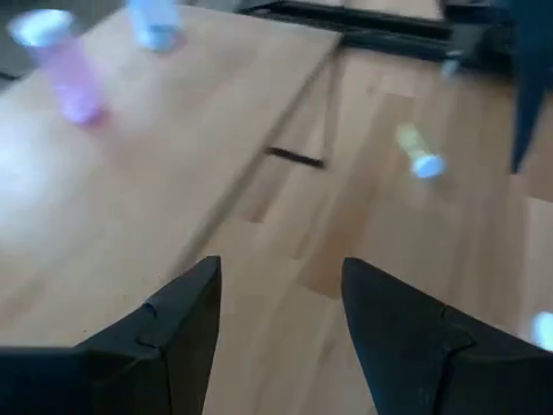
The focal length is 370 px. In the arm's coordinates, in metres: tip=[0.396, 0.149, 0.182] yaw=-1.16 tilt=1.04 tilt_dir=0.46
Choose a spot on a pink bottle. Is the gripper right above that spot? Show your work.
Pink bottle: pixel (40, 29)
Where the gripper would land: (292, 412)
Error right in the image: about -0.120 m
Error up in the image: about 0.140 m
Image right, in the arm's axes = (cos(yaw), sin(yaw)) = (cos(-1.16), sin(-1.16)) = (0.399, -0.917)
Image up, in the arm's axes = (-sin(yaw), cos(yaw)) = (0.917, 0.399)
Move = error right * image right + error up * image up = -0.120 * (0.399, -0.917) + 0.140 * (0.917, 0.399) = (0.081, 0.166) m
New position = tip + move = (0.396, 0.149) + (0.081, 0.166) = (0.477, 0.315) m
Distance to move = sqrt(0.081^2 + 0.166^2) = 0.185 m
Lined up (within 0.02 m)? 0.185 >= 0.02, so no
